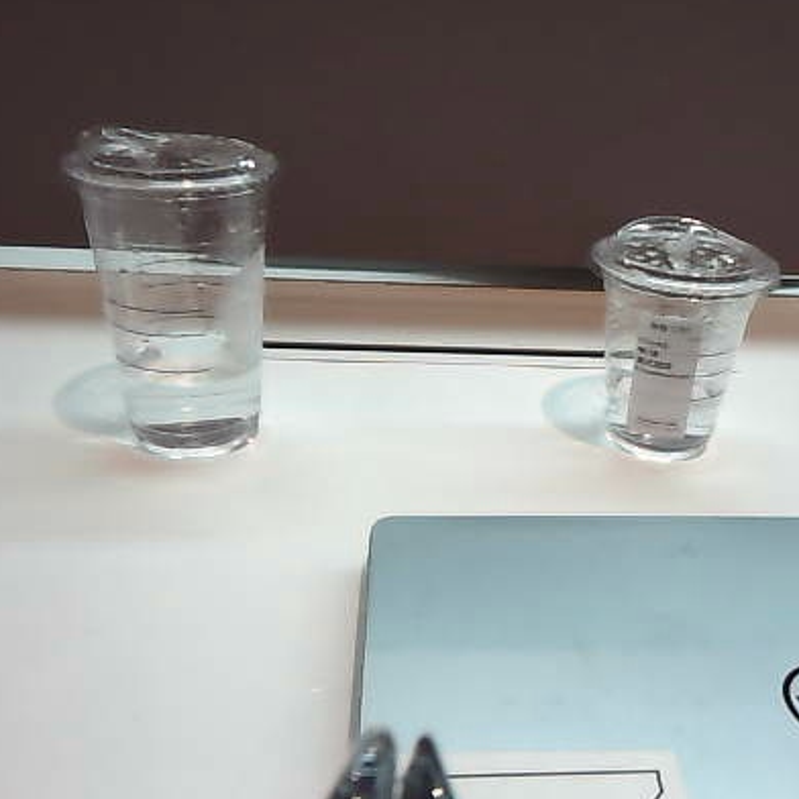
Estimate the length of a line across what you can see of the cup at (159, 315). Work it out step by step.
Physical size ≈ 15.9 cm
Opposite edges: (150, 452), (172, 132)
Size in the image = √((172 − 150)² + (452 − 132)²) = 321 px
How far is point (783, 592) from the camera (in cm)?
36.9
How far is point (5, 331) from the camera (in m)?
0.606
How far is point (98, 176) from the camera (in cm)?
40.3
